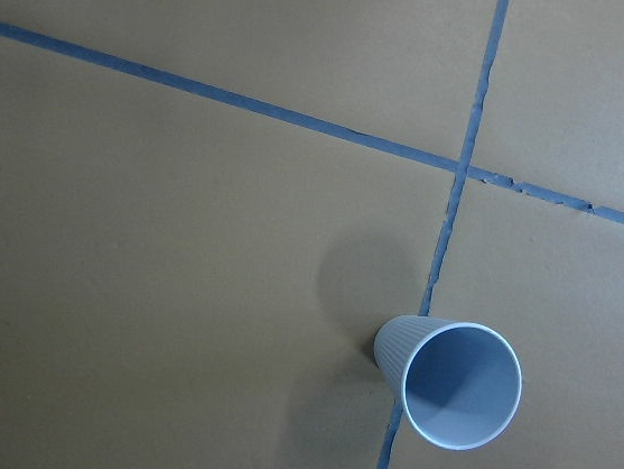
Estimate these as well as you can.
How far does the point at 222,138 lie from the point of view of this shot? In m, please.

The point at 222,138 sits about 0.414m away.

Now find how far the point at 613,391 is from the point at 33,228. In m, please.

0.518m or so.

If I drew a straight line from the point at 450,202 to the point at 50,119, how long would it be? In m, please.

It's about 0.328m.

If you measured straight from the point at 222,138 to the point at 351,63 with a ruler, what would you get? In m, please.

About 0.123m.

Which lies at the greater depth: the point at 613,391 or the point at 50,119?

The point at 613,391 sits farther back.

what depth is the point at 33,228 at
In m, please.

0.390m from the camera.

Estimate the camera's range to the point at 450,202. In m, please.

Somewhere near 0.450m.

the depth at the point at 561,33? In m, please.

Roughly 0.465m.

